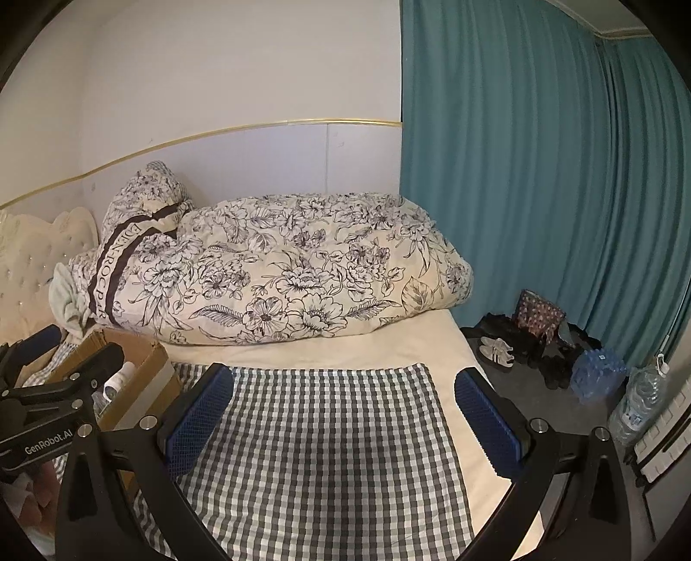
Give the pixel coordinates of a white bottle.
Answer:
[118, 378]

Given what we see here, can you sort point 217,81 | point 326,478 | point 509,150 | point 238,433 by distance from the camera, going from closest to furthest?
point 326,478 < point 238,433 < point 217,81 < point 509,150

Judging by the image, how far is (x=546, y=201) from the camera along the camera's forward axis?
1.171 meters

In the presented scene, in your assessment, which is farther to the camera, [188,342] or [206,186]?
[206,186]

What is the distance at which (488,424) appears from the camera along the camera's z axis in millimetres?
75

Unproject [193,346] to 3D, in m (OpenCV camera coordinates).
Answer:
(-0.377, 0.141, 0.578)

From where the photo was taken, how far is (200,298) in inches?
21.79

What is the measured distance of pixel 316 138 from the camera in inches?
41.33

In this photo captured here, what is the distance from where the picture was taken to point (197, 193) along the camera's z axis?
1152 mm

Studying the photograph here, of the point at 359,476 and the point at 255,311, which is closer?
the point at 359,476

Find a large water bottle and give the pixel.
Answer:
[638,401]

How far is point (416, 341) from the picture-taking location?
1.961 ft

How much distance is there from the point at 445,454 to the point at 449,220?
117.3 centimetres

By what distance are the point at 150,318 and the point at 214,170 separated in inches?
35.00

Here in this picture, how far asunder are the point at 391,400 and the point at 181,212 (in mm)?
1024

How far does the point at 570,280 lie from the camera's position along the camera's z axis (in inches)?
53.76

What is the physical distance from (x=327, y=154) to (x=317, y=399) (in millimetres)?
1022

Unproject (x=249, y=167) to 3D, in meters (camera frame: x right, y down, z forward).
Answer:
(-0.449, -0.576, 1.106)

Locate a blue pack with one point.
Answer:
(598,373)

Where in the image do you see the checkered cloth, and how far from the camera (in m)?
(319,444), 0.377 m

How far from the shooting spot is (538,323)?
4.619 feet
